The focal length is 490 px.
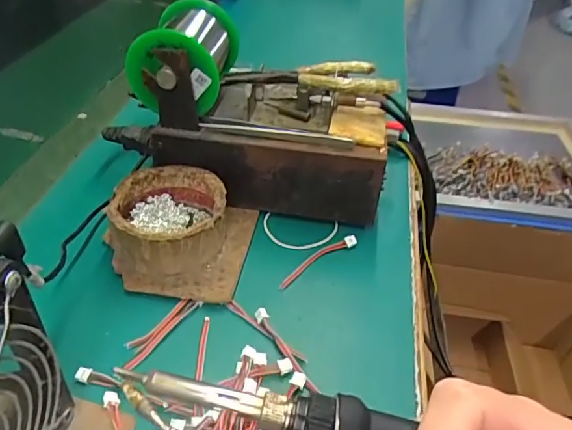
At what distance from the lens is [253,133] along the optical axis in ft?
1.20

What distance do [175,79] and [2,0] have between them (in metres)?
0.88

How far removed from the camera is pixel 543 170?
1.19 m

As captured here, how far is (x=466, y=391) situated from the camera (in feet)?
0.55

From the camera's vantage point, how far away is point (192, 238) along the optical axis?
1.071 feet

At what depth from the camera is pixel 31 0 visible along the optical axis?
964 mm

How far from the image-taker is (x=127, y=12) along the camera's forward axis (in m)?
0.77

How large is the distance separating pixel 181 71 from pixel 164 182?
9.1cm

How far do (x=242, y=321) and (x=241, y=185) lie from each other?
112 mm

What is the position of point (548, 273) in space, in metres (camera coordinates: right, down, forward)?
(0.551, 0.122, 1.076)

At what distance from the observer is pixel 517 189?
3.539ft

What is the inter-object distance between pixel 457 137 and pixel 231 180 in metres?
1.02

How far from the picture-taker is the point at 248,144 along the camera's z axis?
36.2 centimetres

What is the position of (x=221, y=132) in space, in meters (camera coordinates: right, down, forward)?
(-0.049, -0.063, 0.368)

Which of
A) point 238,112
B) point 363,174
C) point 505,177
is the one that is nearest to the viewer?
point 363,174

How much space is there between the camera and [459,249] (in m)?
1.04

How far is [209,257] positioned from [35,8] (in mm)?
908

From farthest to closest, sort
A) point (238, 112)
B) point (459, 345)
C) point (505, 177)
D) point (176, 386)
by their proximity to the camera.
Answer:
point (459, 345) → point (505, 177) → point (238, 112) → point (176, 386)

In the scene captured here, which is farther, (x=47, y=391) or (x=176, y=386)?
(x=47, y=391)

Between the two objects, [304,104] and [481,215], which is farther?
[481,215]

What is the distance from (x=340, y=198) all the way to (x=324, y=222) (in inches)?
1.31

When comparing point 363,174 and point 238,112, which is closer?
point 363,174

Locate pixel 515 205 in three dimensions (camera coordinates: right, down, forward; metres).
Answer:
(0.472, -0.021, 1.045)
